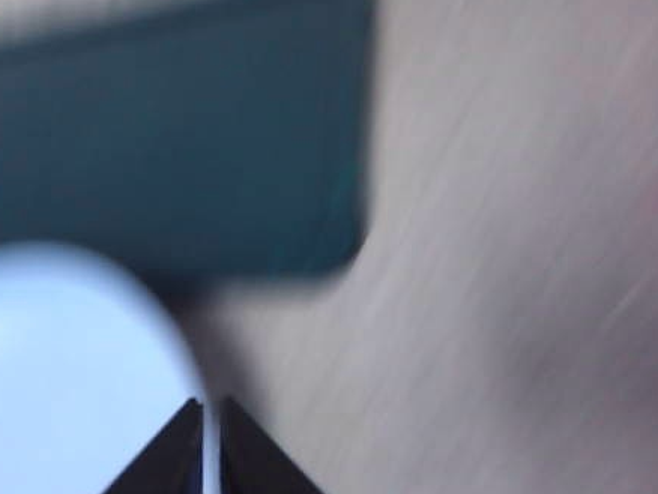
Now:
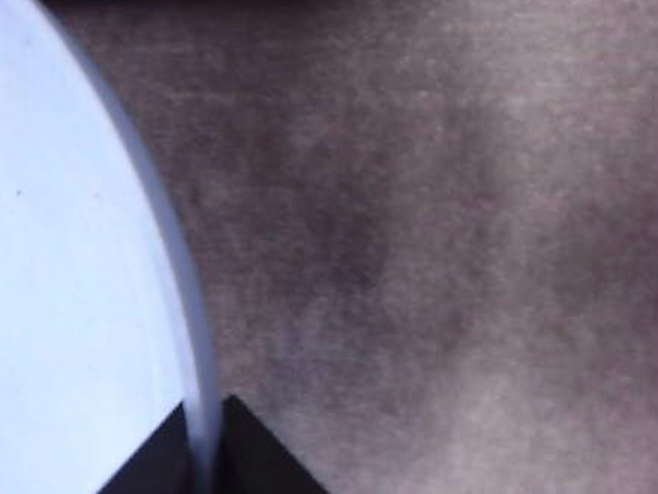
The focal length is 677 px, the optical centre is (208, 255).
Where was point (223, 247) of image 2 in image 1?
hidden
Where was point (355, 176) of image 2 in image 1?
hidden
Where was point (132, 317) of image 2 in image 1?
out of view
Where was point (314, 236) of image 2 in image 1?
hidden
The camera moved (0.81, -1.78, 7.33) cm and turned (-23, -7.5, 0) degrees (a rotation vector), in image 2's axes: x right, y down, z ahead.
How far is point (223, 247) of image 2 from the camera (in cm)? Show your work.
In image 1: hidden, so can't triangulate
Depth ≈ 19.2 cm
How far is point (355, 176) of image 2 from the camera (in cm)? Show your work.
In image 1: hidden, so can't triangulate
Depth ≈ 17.1 cm
